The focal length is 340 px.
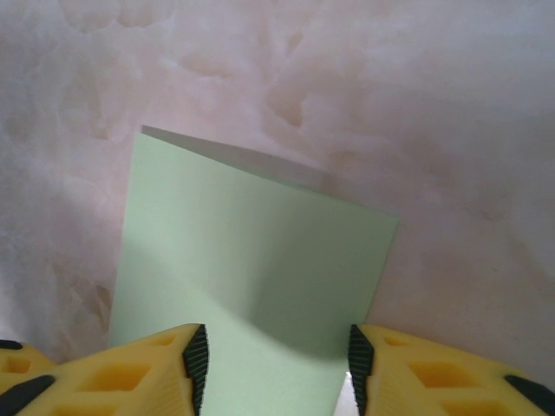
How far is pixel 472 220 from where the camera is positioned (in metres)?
0.077

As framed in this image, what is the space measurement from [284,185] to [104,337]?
116mm

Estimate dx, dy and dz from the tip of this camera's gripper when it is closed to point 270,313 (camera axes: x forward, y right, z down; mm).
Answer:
(13, -3, -4)

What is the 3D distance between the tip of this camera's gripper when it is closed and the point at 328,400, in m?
0.026

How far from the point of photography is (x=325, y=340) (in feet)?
0.322

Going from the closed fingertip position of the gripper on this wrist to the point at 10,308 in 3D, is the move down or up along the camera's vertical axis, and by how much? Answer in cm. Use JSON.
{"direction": "down", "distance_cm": 2.2}

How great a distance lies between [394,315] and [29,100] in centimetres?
18.6

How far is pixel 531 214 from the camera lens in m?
0.071

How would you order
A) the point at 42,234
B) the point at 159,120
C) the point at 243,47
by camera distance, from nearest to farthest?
1. the point at 243,47
2. the point at 159,120
3. the point at 42,234

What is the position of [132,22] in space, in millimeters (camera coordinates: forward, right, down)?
(123, -53, -69)

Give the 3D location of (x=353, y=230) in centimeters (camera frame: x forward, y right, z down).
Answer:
(9.1, 2.0, 0.5)

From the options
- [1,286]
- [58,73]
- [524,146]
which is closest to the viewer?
[524,146]

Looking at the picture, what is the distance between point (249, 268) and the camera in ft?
0.357

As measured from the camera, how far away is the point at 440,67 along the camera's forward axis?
7.7 centimetres

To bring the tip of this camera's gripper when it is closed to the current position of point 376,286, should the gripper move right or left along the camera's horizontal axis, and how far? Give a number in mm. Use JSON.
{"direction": "right", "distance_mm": 25}

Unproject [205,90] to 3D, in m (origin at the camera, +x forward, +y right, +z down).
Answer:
(0.110, -0.023, -0.039)

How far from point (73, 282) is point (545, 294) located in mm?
179

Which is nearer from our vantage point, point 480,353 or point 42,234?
point 480,353

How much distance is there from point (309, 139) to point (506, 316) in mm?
63

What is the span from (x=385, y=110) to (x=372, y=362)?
59 millimetres

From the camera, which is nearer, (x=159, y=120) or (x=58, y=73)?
(x=159, y=120)

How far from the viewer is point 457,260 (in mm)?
79

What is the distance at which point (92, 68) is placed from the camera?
0.137 meters

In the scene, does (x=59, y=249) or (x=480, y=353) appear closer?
(x=480, y=353)

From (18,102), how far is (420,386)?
207mm

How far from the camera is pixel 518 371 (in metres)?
0.064

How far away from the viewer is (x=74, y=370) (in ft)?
0.218
